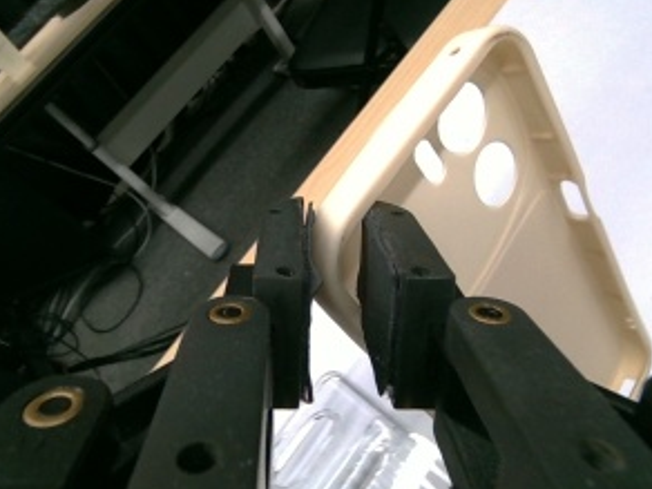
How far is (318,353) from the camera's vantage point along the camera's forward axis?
37.9cm

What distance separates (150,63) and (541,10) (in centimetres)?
154.1

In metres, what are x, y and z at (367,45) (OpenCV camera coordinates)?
(0.075, -0.364, 0.888)

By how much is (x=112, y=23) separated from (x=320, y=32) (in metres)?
0.446

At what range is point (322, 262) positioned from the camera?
4.31 inches

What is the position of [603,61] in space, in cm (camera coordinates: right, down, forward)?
(22.6, -14.9, 40.3)

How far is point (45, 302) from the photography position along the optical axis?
1.779m

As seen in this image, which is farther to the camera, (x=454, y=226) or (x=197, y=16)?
(x=197, y=16)

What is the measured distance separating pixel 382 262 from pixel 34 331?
1907mm

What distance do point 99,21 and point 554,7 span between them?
2.550 feet

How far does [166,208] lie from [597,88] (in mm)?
1484

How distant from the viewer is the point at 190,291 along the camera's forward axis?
1.469 meters

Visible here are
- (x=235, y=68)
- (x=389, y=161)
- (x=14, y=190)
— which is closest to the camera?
(x=389, y=161)

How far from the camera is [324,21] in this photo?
1113mm

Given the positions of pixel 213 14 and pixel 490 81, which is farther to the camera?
pixel 213 14

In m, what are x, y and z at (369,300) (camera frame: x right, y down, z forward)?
(0.009, 0.011, 0.098)

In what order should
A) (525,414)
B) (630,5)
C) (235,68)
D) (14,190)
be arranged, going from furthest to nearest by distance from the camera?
(235,68) → (14,190) → (630,5) → (525,414)

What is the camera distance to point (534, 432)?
5.4 centimetres

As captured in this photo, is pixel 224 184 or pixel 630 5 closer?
pixel 630 5

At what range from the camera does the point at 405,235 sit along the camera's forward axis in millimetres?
95

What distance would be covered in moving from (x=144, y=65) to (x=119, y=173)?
435 millimetres

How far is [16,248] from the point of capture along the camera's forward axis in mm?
1562

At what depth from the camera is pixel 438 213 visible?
0.508ft
